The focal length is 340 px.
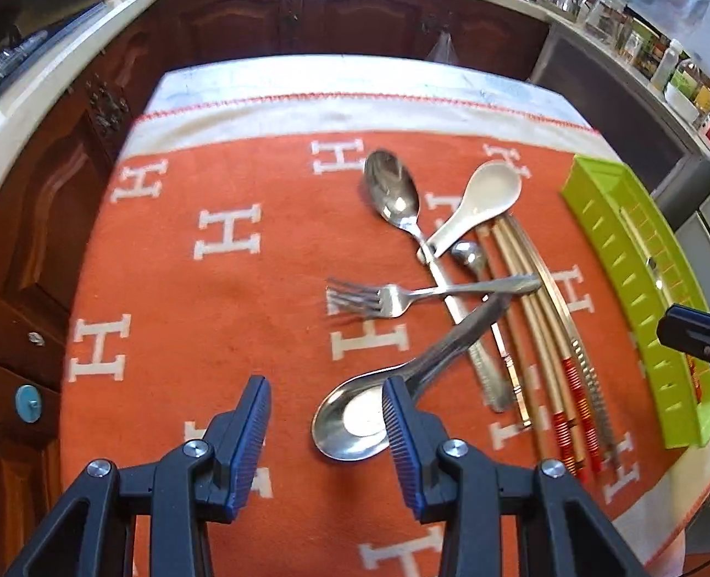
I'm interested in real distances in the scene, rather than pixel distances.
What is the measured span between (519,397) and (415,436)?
137 millimetres

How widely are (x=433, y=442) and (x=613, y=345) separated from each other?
23.9cm

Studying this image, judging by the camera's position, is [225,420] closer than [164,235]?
Yes

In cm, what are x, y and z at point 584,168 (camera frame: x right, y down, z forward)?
(22.4, -11.4, 25.5)

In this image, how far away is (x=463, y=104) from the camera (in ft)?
1.168

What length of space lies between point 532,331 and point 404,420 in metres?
0.162

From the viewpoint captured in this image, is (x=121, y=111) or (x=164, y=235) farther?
(x=121, y=111)

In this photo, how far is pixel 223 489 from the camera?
0.215 feet

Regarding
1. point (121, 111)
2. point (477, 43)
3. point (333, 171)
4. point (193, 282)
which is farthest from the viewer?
point (477, 43)

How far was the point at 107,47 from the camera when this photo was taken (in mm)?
321

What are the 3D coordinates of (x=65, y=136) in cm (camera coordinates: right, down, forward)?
(-35.4, -19.3, 27.0)

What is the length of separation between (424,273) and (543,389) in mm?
116

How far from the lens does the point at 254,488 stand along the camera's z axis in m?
0.149

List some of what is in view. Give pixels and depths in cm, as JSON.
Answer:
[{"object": "short wide spoon", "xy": [358, 425], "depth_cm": 16.6}, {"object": "big steel spoon", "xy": [390, 189], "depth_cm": 23.7}, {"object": "cloth", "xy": [227, 331], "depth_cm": 18.9}, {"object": "fork", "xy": [390, 295], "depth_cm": 21.3}, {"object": "white ceramic spoon", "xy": [479, 199], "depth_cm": 25.5}]

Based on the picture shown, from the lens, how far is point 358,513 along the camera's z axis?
0.492 ft

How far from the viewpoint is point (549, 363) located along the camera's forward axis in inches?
7.92

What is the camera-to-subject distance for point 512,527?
0.151m

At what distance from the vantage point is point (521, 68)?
33.74 inches
